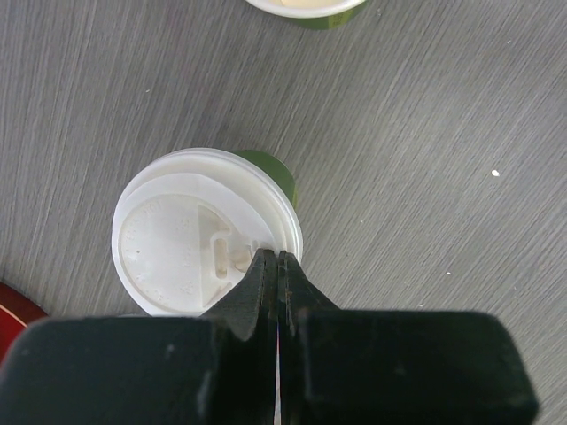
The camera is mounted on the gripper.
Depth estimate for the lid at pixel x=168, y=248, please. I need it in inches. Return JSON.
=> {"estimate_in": 6.1}
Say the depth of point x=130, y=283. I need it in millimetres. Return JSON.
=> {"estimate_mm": 164}
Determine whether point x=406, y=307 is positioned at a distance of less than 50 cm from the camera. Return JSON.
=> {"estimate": true}
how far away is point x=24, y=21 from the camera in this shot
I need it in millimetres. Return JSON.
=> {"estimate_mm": 251}
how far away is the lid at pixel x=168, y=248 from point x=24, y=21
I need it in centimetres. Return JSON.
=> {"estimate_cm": 22.9}
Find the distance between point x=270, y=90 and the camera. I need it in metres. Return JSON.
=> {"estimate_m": 0.241}
